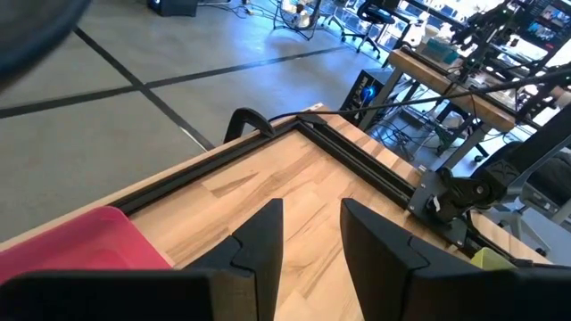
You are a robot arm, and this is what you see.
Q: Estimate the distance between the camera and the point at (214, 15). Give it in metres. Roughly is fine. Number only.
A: 3.6
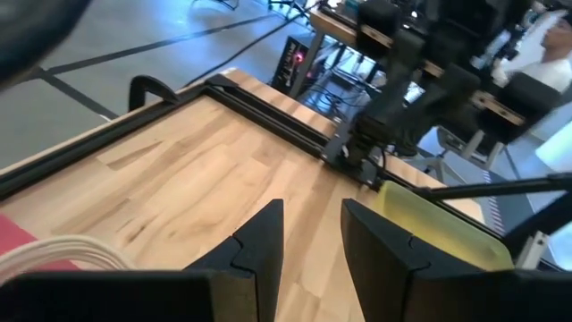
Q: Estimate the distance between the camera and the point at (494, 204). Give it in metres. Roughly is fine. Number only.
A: 2.6
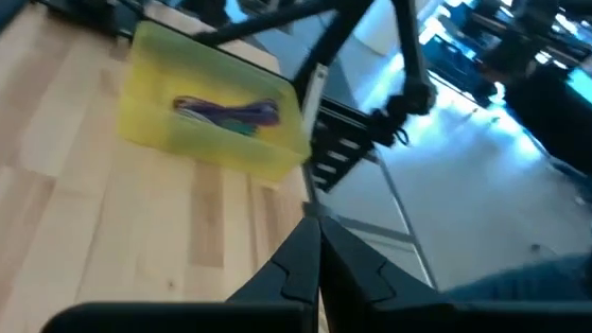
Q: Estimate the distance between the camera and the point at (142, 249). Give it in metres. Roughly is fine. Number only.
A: 0.3
